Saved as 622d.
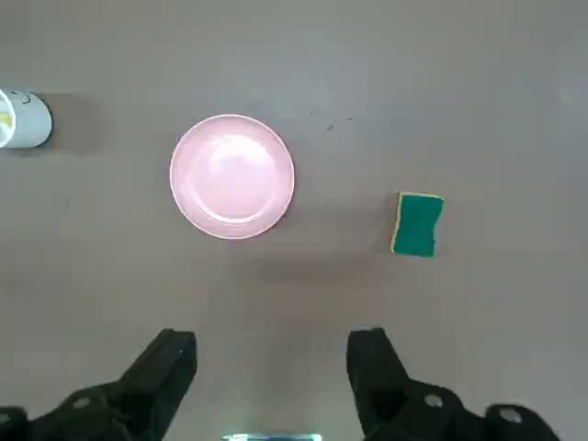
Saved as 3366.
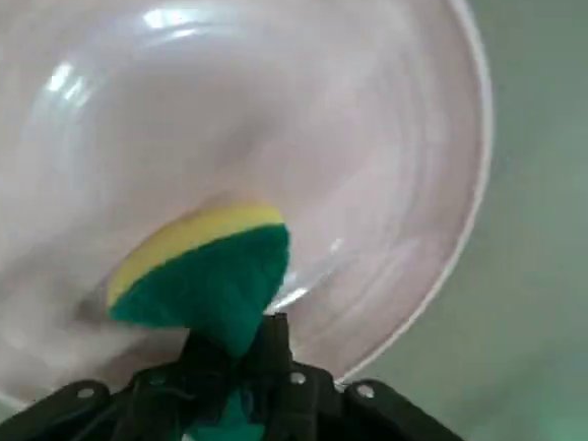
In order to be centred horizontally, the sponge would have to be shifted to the right.
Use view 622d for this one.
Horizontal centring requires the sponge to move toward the left.
